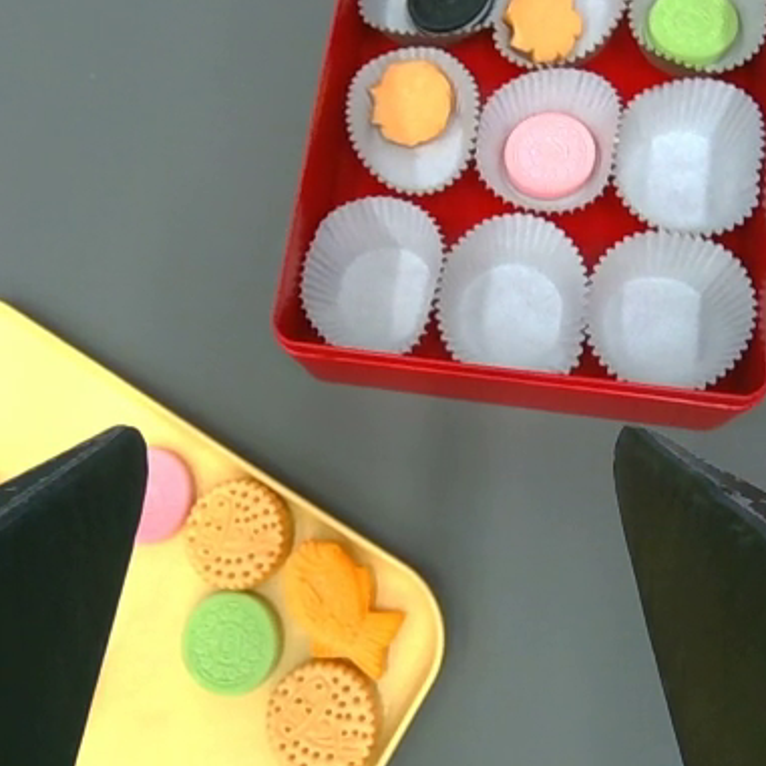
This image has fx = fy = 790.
Ignore everything else; how wide is the small ridged orange cookie at (240, 521)? Round it.
5 cm
Guess how far the pink cookie at (547, 147) is from the lens. Round it.
39 cm
